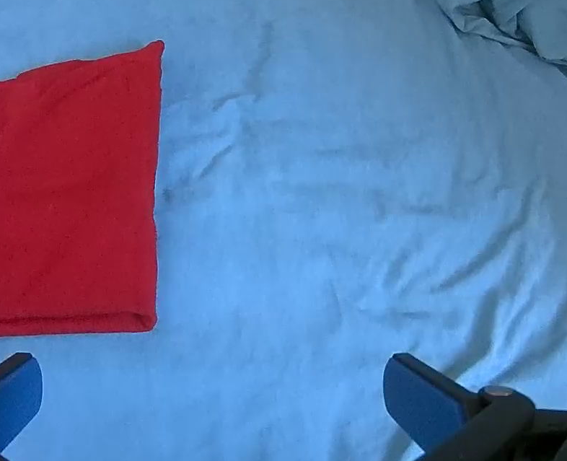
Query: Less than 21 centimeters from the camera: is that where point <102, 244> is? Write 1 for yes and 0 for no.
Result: 0
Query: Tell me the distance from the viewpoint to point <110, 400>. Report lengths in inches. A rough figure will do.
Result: 15 inches.
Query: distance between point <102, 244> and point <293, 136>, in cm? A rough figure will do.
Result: 22 centimeters.
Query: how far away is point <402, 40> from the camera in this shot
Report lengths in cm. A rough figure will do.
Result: 64 centimeters.
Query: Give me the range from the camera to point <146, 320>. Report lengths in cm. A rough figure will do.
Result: 42 centimeters.
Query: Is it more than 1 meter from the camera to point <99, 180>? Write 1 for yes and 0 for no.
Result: 0
